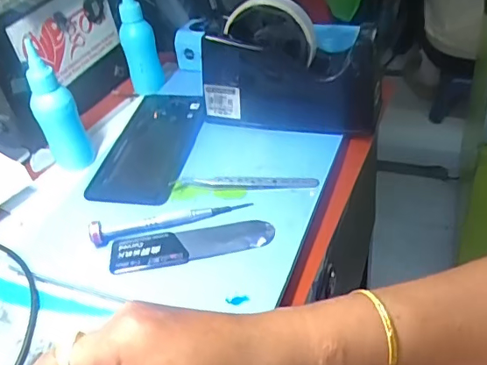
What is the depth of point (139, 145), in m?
0.463
